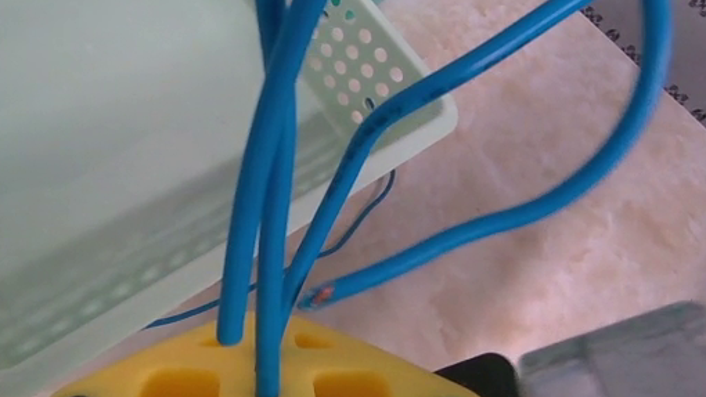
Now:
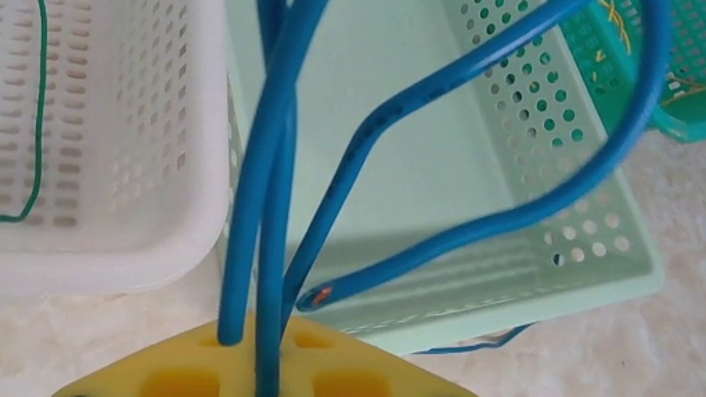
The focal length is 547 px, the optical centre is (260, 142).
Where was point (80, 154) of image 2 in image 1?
out of view
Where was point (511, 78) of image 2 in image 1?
out of view
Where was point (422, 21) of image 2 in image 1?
out of view
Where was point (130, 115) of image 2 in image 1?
out of view
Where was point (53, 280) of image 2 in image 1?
out of view
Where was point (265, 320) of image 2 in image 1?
on the gripper
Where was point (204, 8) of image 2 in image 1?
out of view
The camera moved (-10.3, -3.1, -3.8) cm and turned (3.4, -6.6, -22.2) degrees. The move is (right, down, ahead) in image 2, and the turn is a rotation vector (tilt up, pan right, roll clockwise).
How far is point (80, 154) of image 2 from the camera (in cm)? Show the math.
Same point in image 1: out of view, so can't triangulate
Depth ≈ 29.0 cm
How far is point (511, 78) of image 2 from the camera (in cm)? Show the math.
Same point in image 1: out of view, so can't triangulate
Depth ≈ 41.0 cm
